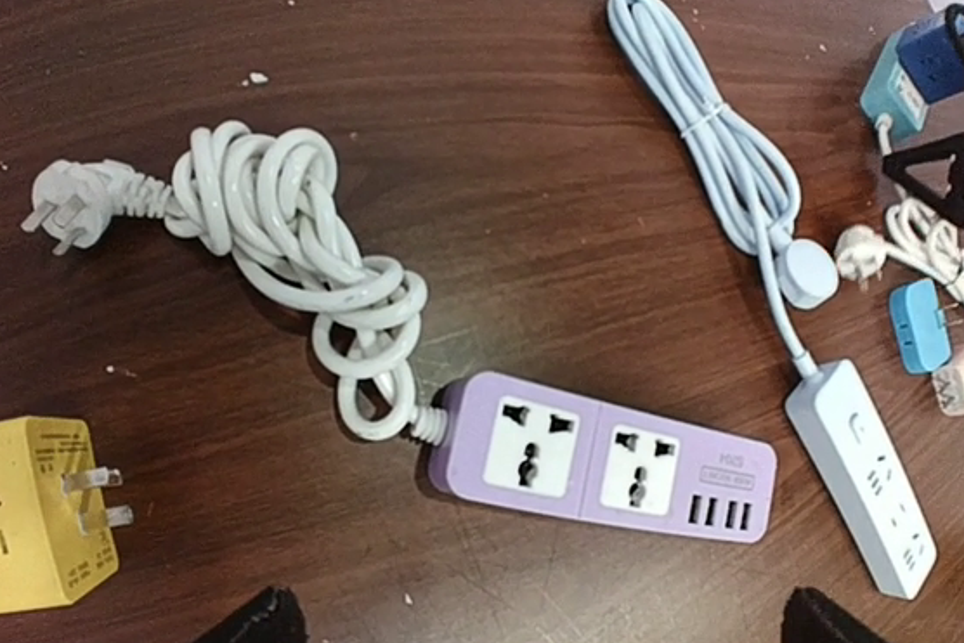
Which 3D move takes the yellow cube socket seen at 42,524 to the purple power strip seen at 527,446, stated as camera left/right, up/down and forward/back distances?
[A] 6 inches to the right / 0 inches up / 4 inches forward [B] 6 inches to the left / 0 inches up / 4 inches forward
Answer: A
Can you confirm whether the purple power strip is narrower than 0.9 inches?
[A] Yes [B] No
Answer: B
